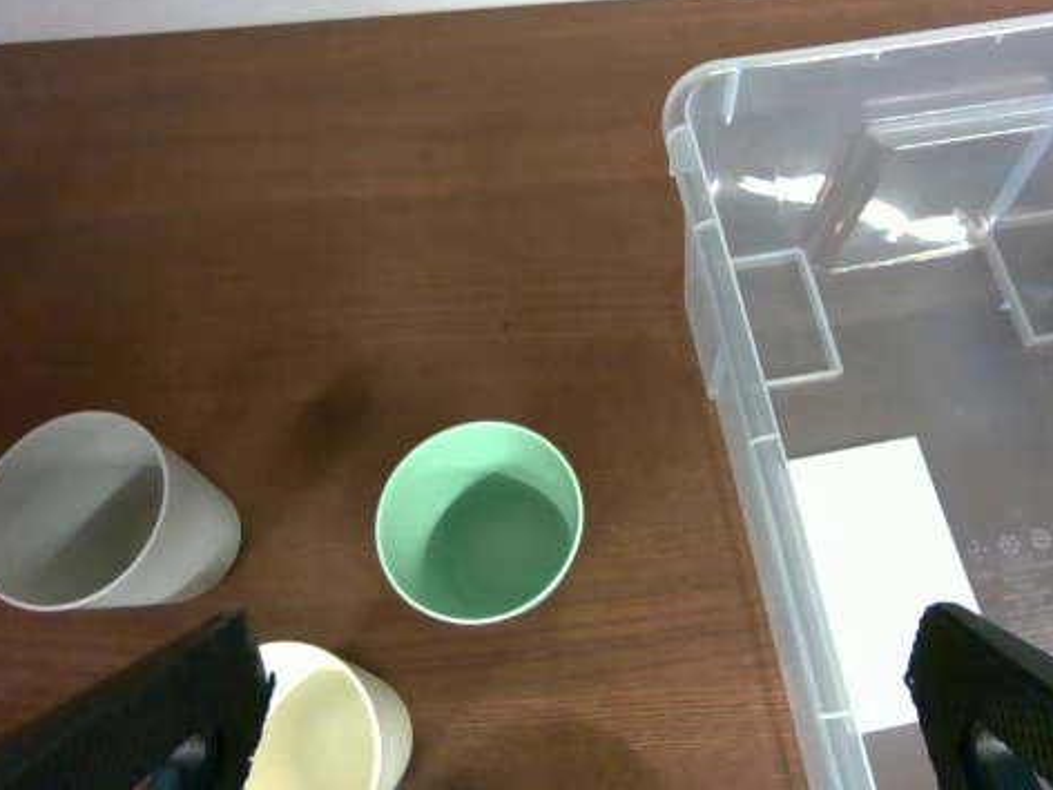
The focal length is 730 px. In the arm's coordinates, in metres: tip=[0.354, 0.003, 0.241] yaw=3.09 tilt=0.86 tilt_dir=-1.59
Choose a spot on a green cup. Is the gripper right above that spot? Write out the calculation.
Green cup: at (482, 501)
Where the gripper would land: (613, 684)
Error right in the image: about -0.062 m
Error up in the image: about 0.081 m
Image right, in the arm's axes = (cos(yaw), sin(yaw)) = (cos(3.09), sin(3.09)) = (-0.999, 0.052)
Image up, in the arm's axes = (-sin(yaw), cos(yaw)) = (-0.052, -0.999)
Move = error right * image right + error up * image up = -0.062 * (-0.999, 0.052) + 0.081 * (-0.052, -0.999) = (0.058, -0.084) m
New position = tip + move = (0.354, 0.003) + (0.058, -0.084) = (0.412, -0.081) m
Distance to move = sqrt(0.058^2 + (-0.084)^2) = 0.102 m
Lined up (within 0.02 m)? 0.102 >= 0.02, so no
